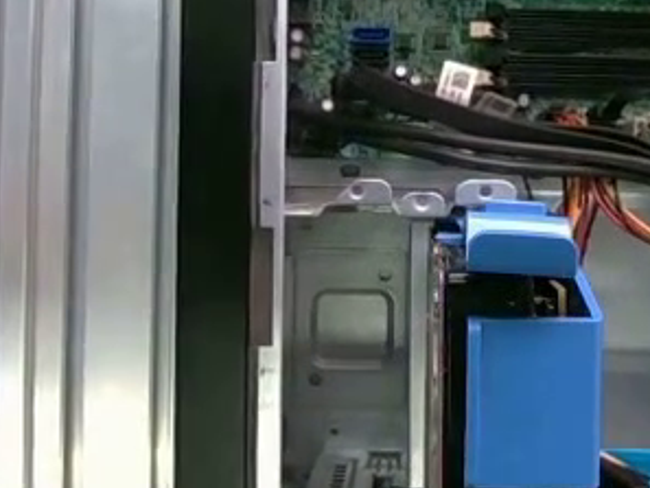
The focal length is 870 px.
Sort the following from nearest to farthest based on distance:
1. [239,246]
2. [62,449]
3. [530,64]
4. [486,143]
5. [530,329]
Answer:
[530,329], [239,246], [486,143], [530,64], [62,449]

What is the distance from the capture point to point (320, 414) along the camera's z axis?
403 mm

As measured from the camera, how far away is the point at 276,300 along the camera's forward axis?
0.239m

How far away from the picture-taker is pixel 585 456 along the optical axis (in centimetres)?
12.4

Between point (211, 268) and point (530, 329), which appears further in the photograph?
point (211, 268)

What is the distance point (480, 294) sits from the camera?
132mm

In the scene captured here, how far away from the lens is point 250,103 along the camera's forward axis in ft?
0.750

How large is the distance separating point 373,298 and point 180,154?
18.6 centimetres

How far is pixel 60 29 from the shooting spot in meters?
0.410

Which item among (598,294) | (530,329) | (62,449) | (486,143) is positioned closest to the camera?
(530,329)

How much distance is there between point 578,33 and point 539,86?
0.030 m

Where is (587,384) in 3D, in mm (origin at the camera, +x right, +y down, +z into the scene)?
(38, 20, 123)

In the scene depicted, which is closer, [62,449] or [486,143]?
[486,143]

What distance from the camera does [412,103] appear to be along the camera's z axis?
1.026 feet

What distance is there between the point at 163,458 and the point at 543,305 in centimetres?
31.2

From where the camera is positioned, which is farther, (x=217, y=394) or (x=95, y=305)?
(x=95, y=305)

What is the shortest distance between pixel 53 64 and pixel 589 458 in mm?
349

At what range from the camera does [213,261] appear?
231mm

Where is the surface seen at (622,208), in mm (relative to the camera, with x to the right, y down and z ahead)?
(112, -13, 314)

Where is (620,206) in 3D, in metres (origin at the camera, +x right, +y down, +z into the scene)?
(0.111, -0.014, 0.315)

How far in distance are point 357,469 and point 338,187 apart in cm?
12.1

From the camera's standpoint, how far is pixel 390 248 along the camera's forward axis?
1.302ft

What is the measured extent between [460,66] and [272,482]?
15.8cm
